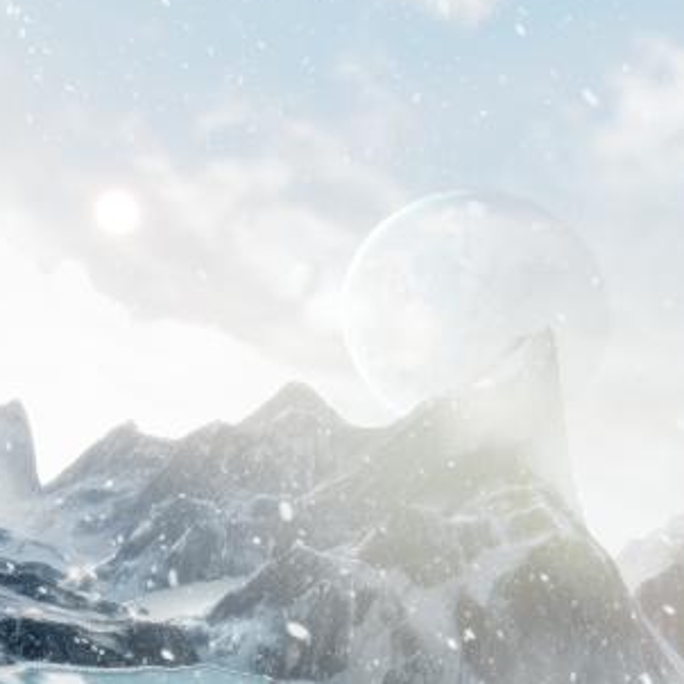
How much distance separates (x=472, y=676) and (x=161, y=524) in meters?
23.6

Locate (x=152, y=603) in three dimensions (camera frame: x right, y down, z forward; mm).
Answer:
(-10445, 15076, 40893)

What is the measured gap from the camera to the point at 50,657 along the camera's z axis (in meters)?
21.7

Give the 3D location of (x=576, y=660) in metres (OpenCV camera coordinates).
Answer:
(11.98, 16.44, 35.36)

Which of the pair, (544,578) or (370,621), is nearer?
(370,621)

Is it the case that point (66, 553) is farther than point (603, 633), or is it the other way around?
point (66, 553)

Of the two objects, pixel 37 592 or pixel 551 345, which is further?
pixel 551 345

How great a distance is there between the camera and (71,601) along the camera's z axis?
1332 inches

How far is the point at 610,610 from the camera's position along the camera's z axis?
128 feet

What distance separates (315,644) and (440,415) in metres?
33.7

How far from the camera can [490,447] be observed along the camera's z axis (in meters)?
59.9

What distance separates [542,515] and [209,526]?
22216mm

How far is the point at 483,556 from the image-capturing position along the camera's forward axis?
43.7 meters

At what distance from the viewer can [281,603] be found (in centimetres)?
3523

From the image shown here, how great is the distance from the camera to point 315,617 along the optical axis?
3398cm

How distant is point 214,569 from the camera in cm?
4597

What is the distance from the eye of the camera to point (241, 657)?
31137mm

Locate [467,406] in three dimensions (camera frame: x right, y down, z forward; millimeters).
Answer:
(11776, 6536, 65651)

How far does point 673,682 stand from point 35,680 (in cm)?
3371

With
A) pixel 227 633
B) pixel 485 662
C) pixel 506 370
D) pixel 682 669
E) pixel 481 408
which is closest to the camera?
pixel 227 633

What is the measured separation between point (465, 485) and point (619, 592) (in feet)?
56.6

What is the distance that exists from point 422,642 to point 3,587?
63.9 ft

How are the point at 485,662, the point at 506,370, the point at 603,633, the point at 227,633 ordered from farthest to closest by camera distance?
the point at 506,370, the point at 603,633, the point at 485,662, the point at 227,633
